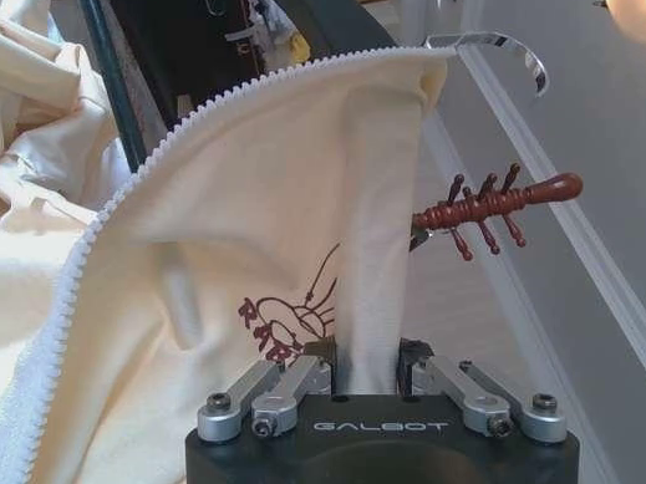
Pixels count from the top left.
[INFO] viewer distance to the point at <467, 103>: 13.8 ft
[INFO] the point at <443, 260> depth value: 13.6 ft
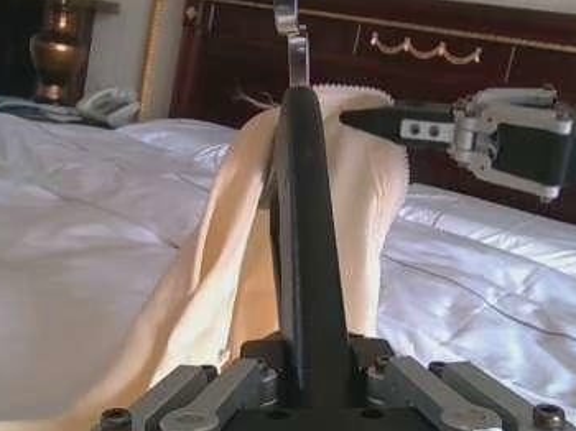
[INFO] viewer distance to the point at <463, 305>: 3.0 ft
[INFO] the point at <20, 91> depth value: 11.6 ft
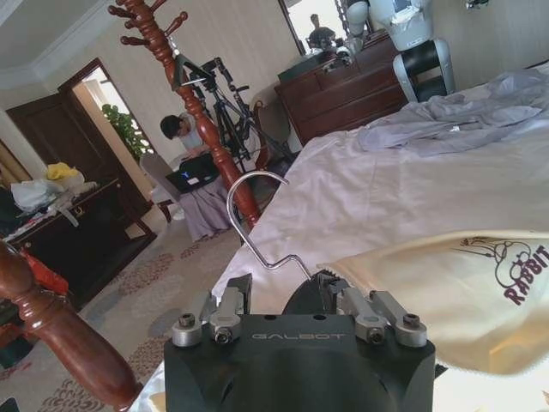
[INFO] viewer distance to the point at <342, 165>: 4.2 ft
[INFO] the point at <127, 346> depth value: 6.8 ft
